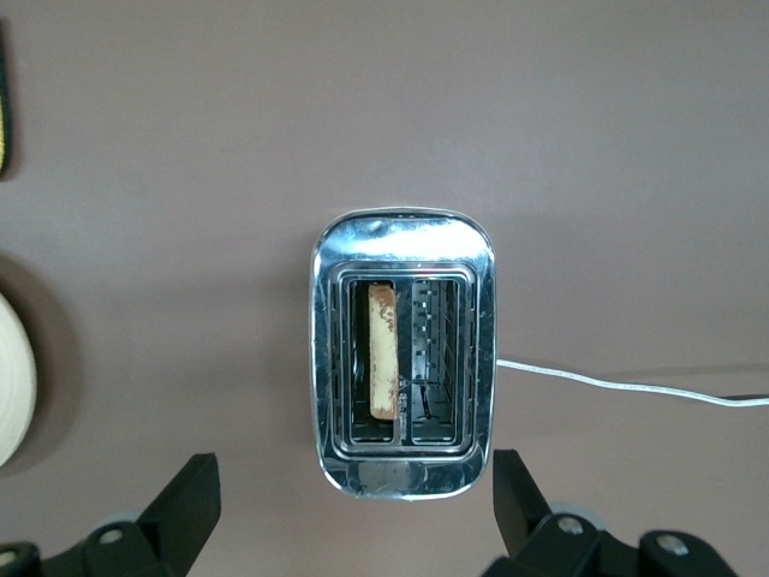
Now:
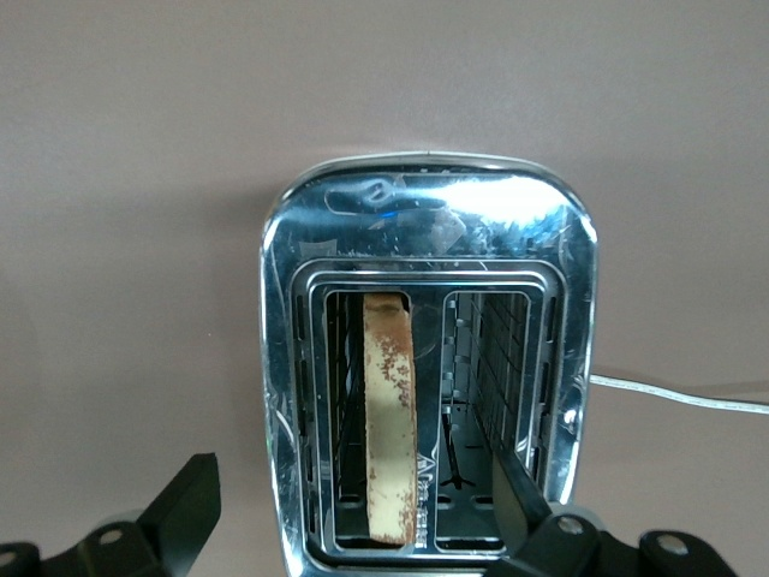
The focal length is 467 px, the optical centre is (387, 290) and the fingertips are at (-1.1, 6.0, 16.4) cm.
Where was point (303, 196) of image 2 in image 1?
[337, 229]
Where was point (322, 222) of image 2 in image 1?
[348, 242]
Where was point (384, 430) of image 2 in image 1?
[380, 344]
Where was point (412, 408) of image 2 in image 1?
[395, 333]
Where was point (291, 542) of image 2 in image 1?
[324, 438]
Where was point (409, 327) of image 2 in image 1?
[393, 295]
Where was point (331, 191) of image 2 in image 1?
[352, 226]
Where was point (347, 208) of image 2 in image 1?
[361, 235]
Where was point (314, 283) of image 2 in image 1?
[342, 276]
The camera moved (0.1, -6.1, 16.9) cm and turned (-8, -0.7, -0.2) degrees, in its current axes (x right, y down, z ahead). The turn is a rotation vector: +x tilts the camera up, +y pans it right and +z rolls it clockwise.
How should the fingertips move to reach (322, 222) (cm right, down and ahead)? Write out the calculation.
Match in image 1: (348, 242)
Lens distortion: small
Corrected for the turn = (348, 242) rotated by (8, 0.7, 0.2) degrees = (353, 175)
Disparity in y = 175 - 222 = -47 px
Pixels from centre = 175 - 290 = -115 px
Depth = (focal length * move down - pixels from centre * move ahead) / disparity = (467 * (-6.1) - (-115) * 16.9) / (-47) = (-2848.7 - (-1943.5)) / (-47) = -905.2 / (-47) = 19.3 cm
Right of the camera = (x - centre x) * depth / focal length = (322 - 387) * 19.3 / 467 = -2.7 cm
Down from the camera = (y - centre y) * depth / focal length = (222 - 290) * 19.3 / 467 = -2.8 cm
From the fingertips = (right, down, depth) - fingertips = (-2.7, -2.8, 19.3) - (-1.1, 6.0, 16.4) = (-1.6, -8.8, 2.9) cm
Between the fingers? no
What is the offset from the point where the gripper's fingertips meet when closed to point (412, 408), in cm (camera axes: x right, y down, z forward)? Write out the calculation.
Match in image 1: (395, 333)
Lens distortion: small
Corrected for the turn = (395, 333) rotated by (8, 0.7, 0.2) degrees = (401, 268)
Disparity in y = 268 - 408 = -140 px
Pixels from centre = 268 - 290 = -22 px
Depth = (focal length * move down - pixels from centre * move ahead) / disparity = (467 * (-6.1) - (-22) * 16.9) / (-140) = (-2848.7 - (-371.8)) / (-140) = -2476.9 / (-140) = 17.7 cm
Right of the camera = (x - centre x) * depth / focal length = (412 - 387) * 17.7 / 467 = 0.9 cm
Down from the camera = (y - centre y) * depth / focal length = (408 - 290) * 17.7 / 467 = 4.5 cm
From the fingertips = (right, down, depth) - fingertips = (0.9, 4.5, 17.7) - (-1.1, 6.0, 16.4) = (2.0, -1.5, 1.3) cm
Between the fingers? maybe
